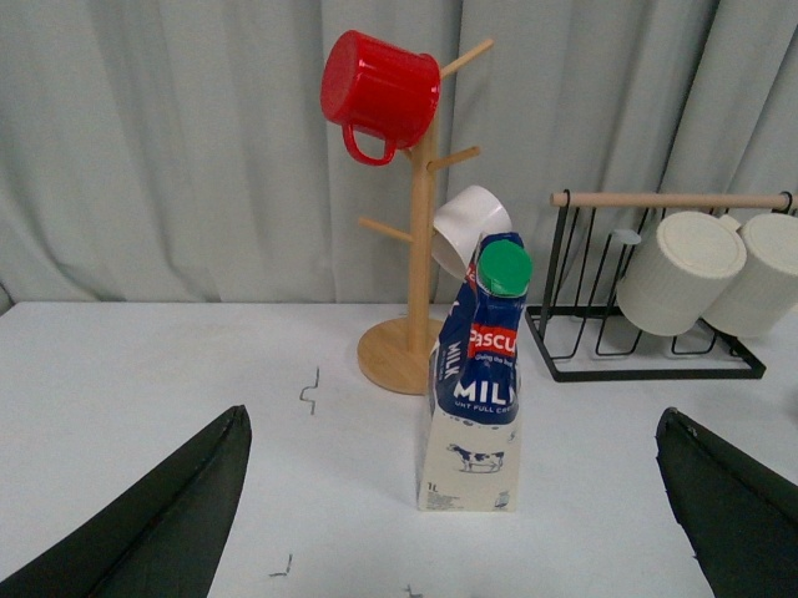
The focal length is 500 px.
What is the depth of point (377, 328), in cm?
57.1
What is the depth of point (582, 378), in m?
0.519
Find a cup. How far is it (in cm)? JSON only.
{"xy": [682, 267], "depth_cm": 41.6}
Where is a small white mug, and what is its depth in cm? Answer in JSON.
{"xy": [763, 293], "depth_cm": 44.2}
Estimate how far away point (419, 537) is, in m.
0.360
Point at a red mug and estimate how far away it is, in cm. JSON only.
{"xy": [380, 87], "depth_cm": 35.7}
